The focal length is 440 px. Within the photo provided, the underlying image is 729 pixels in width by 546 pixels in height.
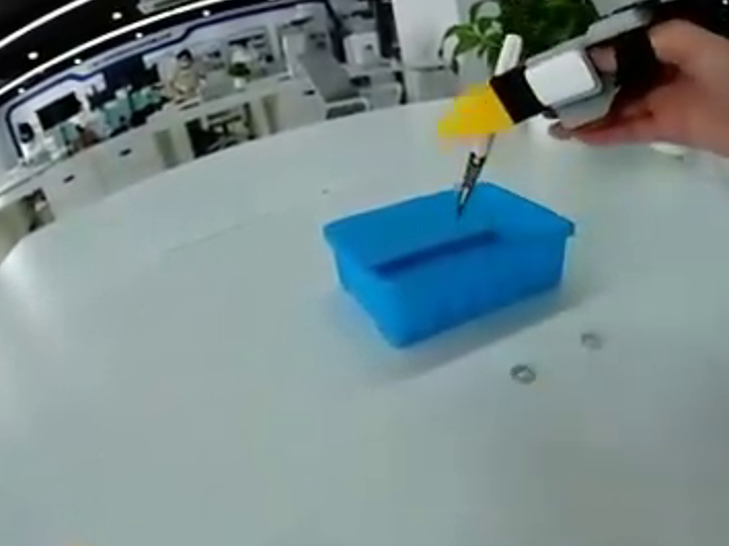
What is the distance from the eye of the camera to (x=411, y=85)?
3279 mm

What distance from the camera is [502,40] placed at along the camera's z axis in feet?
2.13

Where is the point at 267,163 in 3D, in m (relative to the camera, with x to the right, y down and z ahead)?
(-0.180, -0.214, 0.795)

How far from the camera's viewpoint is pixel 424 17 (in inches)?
116.18

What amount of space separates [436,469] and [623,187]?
490 millimetres

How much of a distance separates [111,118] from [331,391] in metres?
5.47

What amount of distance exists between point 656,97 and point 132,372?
41.9 centimetres

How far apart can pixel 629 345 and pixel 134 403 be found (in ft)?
1.20

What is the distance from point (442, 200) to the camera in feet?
1.27

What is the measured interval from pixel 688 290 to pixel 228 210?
573 mm

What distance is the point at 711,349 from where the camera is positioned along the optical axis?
0.24 meters

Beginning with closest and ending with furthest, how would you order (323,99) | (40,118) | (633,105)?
(633,105)
(323,99)
(40,118)

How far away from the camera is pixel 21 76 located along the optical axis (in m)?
3.90

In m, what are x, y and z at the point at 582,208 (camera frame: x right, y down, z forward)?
(0.251, -0.084, 0.456)

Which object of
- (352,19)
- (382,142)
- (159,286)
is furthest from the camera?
(352,19)

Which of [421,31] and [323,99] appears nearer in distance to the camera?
[323,99]

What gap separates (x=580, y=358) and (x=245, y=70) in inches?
217.46

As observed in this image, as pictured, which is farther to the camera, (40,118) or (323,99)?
(40,118)

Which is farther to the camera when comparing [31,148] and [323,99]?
[31,148]

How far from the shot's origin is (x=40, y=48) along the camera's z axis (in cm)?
384.9

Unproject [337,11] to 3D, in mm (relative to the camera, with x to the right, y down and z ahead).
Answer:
(-294, -3413, 4837)

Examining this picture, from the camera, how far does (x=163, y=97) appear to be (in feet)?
15.17

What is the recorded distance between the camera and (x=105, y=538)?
0.602ft
